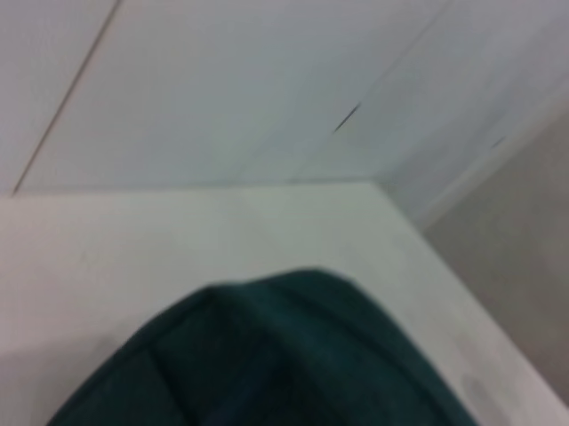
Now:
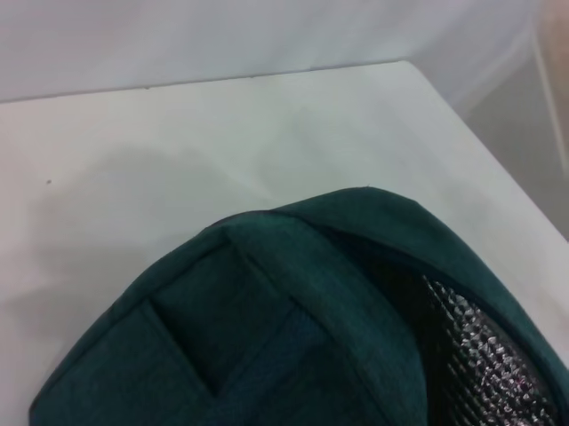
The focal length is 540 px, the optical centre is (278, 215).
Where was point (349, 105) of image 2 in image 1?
[327, 209]
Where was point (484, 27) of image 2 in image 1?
[442, 154]
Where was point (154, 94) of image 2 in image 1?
[169, 189]
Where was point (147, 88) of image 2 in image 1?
[164, 184]
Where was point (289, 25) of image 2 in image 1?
[282, 142]
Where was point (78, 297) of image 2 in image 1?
[104, 348]
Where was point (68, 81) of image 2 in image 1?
[106, 174]
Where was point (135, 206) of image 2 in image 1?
[151, 278]
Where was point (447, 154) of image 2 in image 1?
[409, 258]
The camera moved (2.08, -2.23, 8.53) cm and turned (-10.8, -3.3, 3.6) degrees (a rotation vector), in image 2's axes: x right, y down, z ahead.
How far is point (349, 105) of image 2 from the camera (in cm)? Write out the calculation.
Match in image 1: (327, 209)
Lens distortion: small
Corrected for the turn = (327, 209) rotated by (10.8, 3.3, -3.6) degrees = (356, 101)
Disparity in x = 356 - 349 = 7 px, too small to triangulate
Depth by eye ≈ 63.1 cm
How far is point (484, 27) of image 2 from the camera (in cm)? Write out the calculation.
Match in image 1: (442, 154)
Lens distortion: small
Corrected for the turn = (442, 154) rotated by (10.8, 3.3, -3.6) degrees = (477, 33)
Disparity in x = 477 - 484 = -7 px, too small to triangulate
Depth by eye ≈ 88.0 cm
